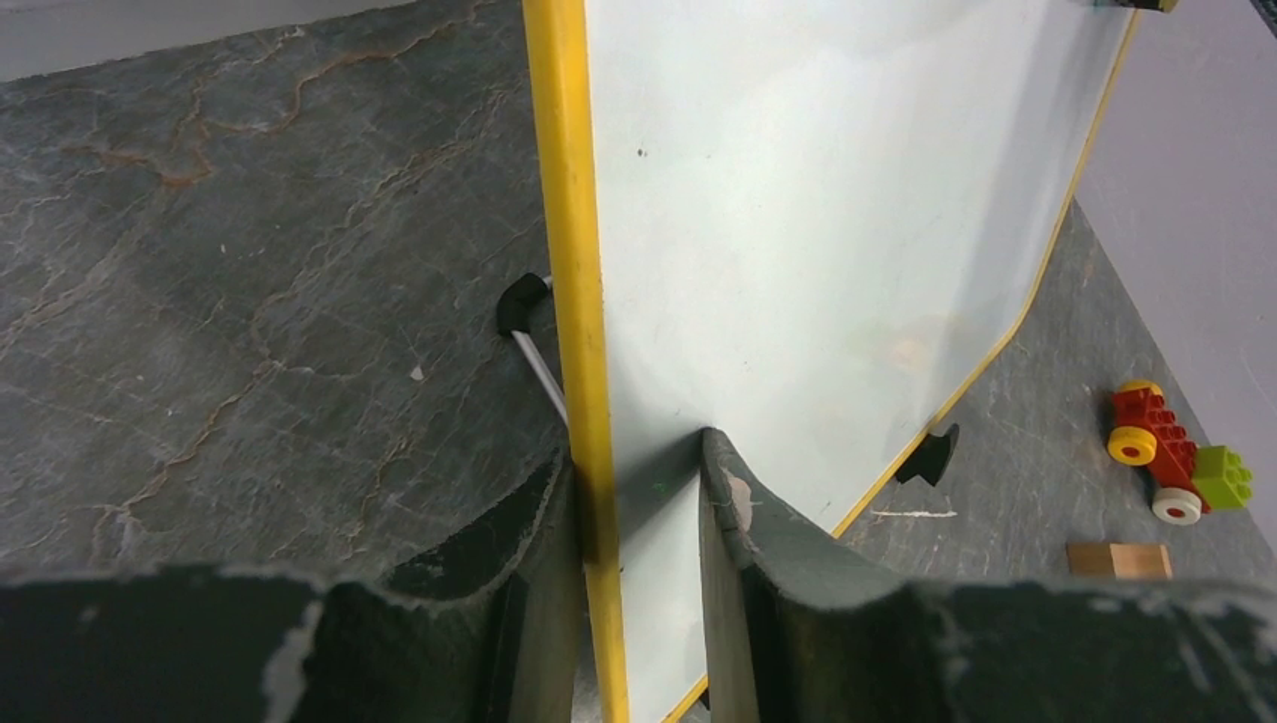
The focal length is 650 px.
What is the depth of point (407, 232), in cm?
22.4
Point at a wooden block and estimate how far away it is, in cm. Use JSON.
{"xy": [1097, 558], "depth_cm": 39.1}
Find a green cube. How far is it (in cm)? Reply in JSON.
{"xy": [1222, 475], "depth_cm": 44.4}
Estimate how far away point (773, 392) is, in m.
0.165
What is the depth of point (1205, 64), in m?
0.480
